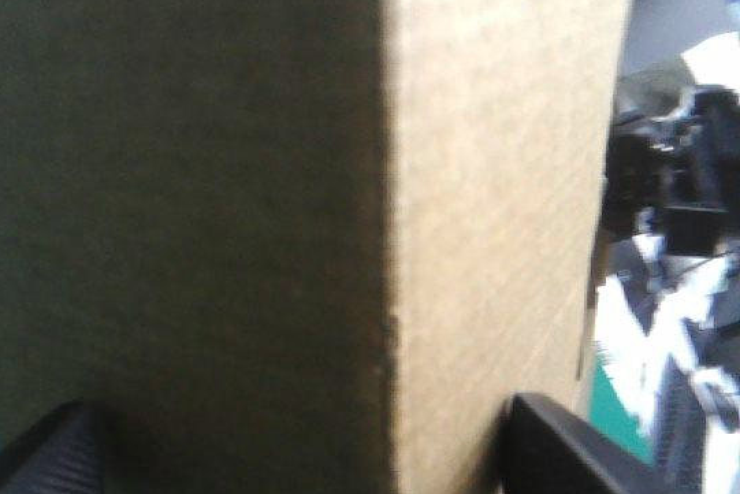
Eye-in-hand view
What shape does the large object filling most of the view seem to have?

Boxy, with flat sides and a straight edge

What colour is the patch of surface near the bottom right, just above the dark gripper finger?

Green

In 3D, how far are the fingertips from the spot at column 276, row 248? (in mm)

51

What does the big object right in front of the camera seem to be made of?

It seems to be made of cardboard.

